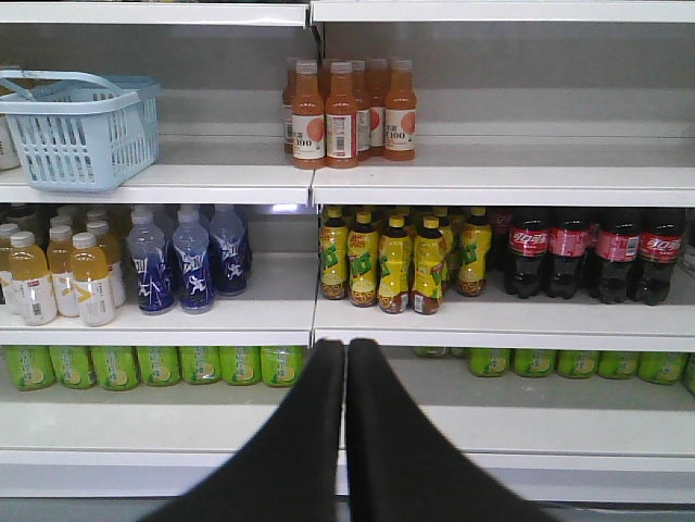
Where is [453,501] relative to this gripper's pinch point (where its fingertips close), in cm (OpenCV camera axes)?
(1.2, -0.1, -5.9)

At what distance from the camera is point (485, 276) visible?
3.881ft

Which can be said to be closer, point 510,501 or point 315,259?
point 510,501

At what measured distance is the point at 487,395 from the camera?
1268 mm

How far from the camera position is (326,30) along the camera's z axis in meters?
1.180

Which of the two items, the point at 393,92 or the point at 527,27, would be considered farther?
the point at 527,27

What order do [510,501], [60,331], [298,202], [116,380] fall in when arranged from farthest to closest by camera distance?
[116,380], [60,331], [298,202], [510,501]

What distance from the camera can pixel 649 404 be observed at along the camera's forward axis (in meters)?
1.241

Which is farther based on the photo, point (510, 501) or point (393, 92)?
point (393, 92)

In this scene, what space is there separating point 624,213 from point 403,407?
116.5cm

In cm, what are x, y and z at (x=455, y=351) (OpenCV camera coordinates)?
(28.3, 27.6, 138.4)

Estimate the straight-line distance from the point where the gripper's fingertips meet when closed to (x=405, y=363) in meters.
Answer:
1.295

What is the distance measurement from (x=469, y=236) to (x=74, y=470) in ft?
3.188

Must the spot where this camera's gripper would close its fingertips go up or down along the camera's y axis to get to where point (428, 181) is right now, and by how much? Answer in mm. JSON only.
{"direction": "up", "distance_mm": 146}

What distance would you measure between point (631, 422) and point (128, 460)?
107.5cm

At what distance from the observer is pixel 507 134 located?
1.251 metres

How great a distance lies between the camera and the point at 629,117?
4.056 feet

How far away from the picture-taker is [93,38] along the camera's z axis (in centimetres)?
119.2

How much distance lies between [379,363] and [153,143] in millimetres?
1050

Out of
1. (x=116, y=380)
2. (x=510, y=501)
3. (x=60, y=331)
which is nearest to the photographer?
(x=510, y=501)

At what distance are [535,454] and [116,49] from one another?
1247 mm

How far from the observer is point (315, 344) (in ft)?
3.490

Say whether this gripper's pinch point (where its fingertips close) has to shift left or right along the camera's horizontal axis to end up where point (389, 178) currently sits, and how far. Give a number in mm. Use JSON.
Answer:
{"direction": "right", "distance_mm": 81}

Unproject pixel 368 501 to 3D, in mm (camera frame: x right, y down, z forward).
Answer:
(3, 32, 67)

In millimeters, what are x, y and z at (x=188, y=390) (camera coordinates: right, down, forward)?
(-372, 347, 1282)

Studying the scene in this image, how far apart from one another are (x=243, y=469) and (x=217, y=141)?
1256mm

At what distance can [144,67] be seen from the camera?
1.216 metres
